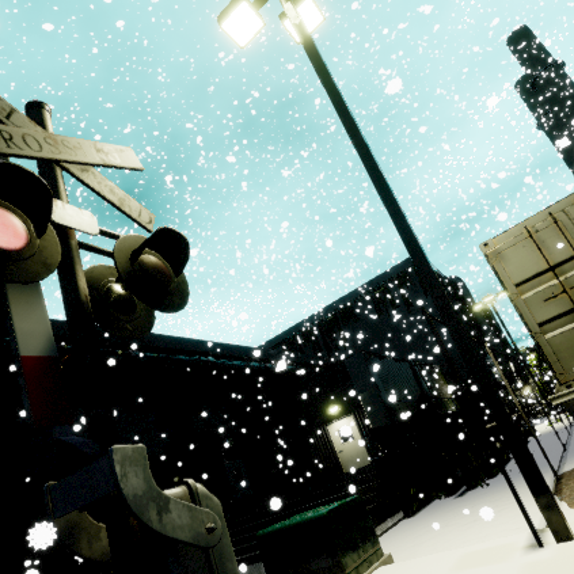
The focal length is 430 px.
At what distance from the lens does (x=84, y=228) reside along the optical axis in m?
3.41

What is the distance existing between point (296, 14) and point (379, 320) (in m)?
31.9

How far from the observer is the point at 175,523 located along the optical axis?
236 cm

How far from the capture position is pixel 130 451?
2397 mm

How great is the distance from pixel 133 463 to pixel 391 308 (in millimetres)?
36702

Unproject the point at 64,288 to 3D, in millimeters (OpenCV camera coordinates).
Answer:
(-1613, 35, 3119)

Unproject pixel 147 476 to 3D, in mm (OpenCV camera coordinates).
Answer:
(-817, 1120, 2385)

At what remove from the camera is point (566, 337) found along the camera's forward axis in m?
6.60

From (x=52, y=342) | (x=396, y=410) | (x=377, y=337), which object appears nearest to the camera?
(x=52, y=342)

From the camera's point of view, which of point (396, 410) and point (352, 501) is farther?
point (396, 410)

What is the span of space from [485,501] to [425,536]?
7.85ft

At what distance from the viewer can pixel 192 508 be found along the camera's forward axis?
2.51 metres

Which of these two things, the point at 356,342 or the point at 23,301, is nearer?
the point at 23,301

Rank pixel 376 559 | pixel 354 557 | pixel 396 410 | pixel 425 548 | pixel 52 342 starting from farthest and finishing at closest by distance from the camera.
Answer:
pixel 396 410 → pixel 425 548 → pixel 376 559 → pixel 354 557 → pixel 52 342

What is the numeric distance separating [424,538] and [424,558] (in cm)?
239

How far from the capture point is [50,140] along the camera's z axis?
3.65m

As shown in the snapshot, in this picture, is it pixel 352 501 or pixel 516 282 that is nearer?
pixel 352 501

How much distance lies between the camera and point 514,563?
427 cm

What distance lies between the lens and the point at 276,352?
1172 inches

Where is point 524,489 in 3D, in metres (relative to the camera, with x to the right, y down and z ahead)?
(5.23, 4.52, 9.21)

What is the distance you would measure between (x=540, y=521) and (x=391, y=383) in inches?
662

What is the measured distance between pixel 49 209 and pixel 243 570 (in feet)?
21.2

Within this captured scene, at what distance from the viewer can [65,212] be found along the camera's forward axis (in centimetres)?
334
